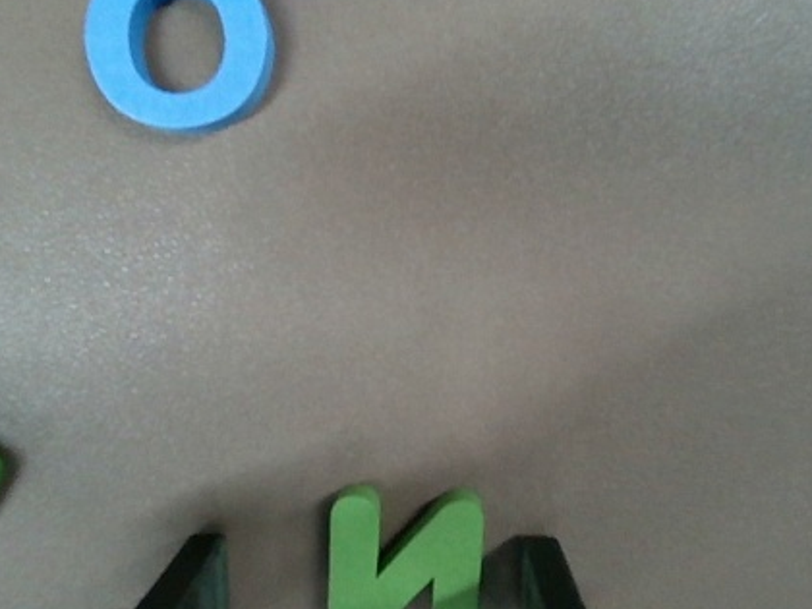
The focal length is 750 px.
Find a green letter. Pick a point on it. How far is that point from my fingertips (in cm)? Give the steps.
Where the fingertips would meet: pixel (374, 591), depth ≈ 16.4 cm
Green letter: pixel (439, 551), depth ≈ 14.4 cm
Forward = object depth − fingertip depth = 14.4 − 16.4 = -2.0 cm
Right of the fingertips ≈ 1.4 cm
Down from the fingertips ≈ -1.5 cm
Distance = √(forward² + right² + down²) = √((-2.0)² + 1.4² + (-1.5)²) = 2.9 cm
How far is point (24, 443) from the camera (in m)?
0.148
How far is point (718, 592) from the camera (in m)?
0.153
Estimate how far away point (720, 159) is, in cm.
14.2
